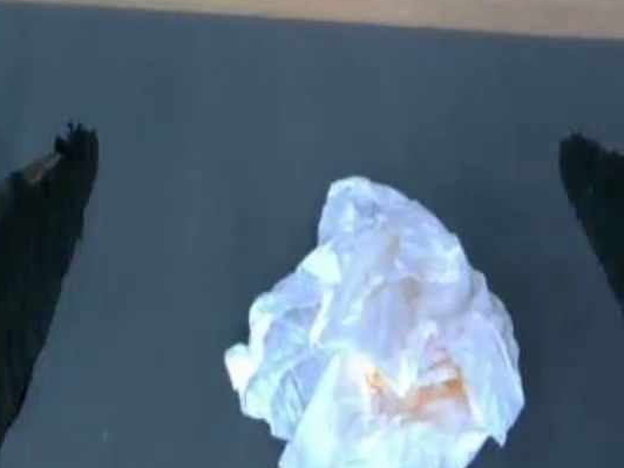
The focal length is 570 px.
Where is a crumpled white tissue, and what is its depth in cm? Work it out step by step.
Pixel: (380, 368)
Endpoints: (266, 424), (483, 276)
Span in pixels = √((483 − 266)² + (424 − 276)²) = 263 px
Actual span ≈ 7.9 cm
Distance = focal length × actual span / span in pixels = 570 × 7.9 / 263 = 17.1 cm
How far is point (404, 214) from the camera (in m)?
0.18
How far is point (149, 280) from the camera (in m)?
0.19
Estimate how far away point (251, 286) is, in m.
0.20
